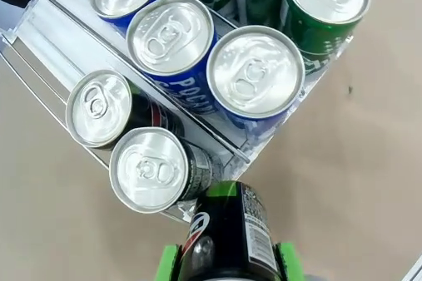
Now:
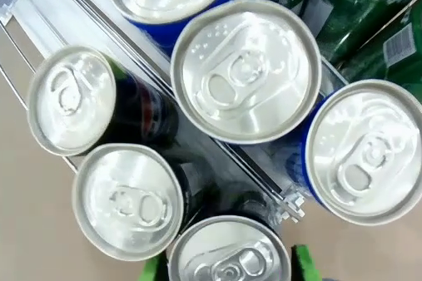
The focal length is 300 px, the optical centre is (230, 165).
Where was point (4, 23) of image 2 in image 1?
[11, 43]
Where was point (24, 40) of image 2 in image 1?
[29, 55]
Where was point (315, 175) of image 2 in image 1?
[217, 90]
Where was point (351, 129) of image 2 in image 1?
[237, 58]
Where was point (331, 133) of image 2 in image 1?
[224, 63]
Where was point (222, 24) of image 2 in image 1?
[155, 12]
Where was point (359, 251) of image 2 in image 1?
[316, 198]
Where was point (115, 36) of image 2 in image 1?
[101, 44]
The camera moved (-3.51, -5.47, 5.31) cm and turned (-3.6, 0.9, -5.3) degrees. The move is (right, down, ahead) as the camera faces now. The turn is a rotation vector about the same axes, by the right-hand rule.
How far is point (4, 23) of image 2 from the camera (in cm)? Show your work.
Match in image 1: (11, 43)
Lens distortion: too large to triangulate
Depth: about 24.8 cm
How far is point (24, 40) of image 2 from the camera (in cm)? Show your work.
Match in image 1: (29, 55)
Lens distortion: too large to triangulate
Depth: about 24.8 cm
